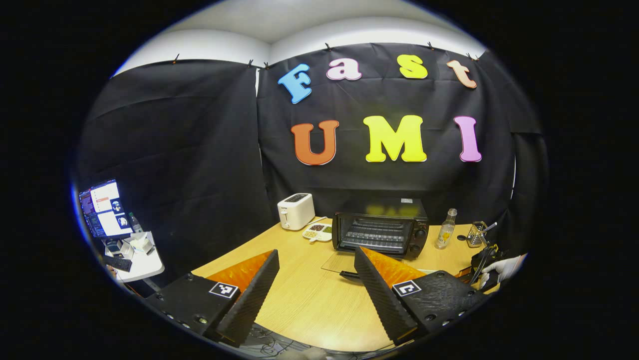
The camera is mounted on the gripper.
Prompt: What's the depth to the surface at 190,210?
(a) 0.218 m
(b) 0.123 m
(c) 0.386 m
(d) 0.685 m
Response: (d)

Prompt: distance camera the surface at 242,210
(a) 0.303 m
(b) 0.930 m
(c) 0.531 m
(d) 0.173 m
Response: (b)

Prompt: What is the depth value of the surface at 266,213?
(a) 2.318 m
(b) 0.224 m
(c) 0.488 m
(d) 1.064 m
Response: (d)

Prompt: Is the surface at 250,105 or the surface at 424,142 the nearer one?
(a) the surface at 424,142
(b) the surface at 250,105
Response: (a)

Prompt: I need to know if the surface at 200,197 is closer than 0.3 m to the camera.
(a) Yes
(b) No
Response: (b)

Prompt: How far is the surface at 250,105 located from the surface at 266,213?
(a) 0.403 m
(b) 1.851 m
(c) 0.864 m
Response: (c)

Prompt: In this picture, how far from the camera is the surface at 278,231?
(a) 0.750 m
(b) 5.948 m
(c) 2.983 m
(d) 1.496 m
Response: (a)

